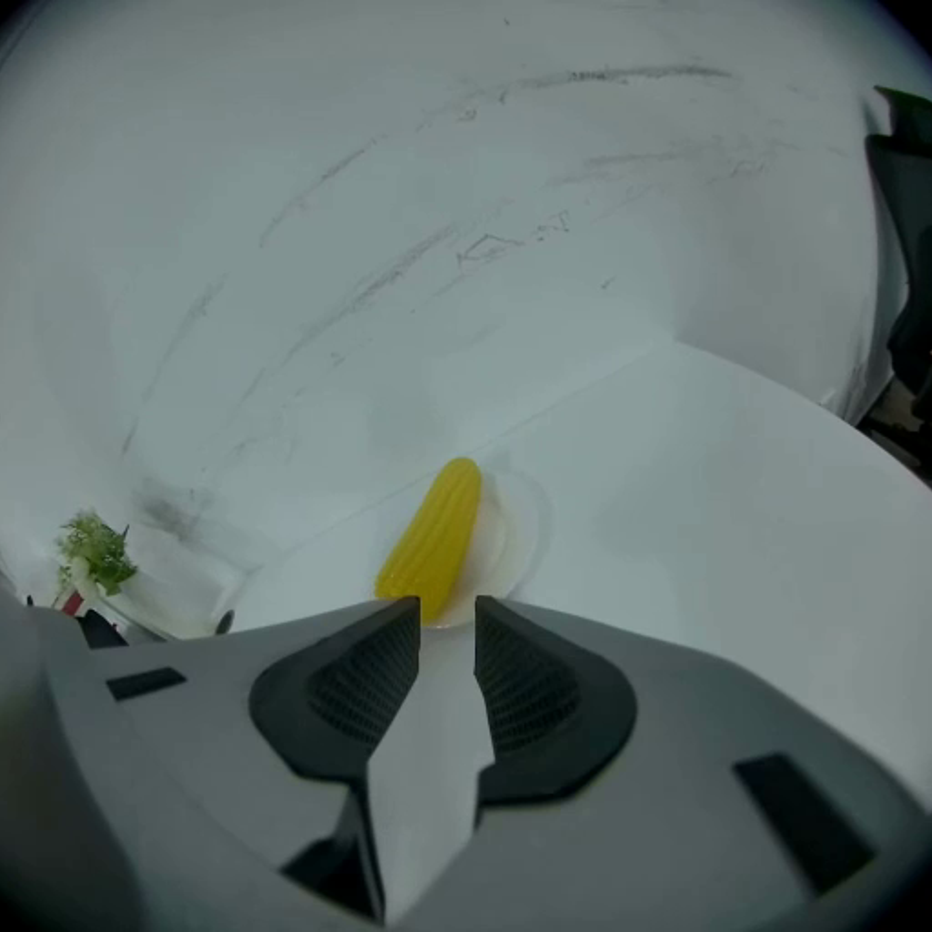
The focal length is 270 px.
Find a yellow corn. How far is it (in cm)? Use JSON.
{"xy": [426, 561], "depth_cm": 19.3}
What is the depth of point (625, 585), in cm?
14.1
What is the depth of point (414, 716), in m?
0.146
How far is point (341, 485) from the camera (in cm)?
35.0
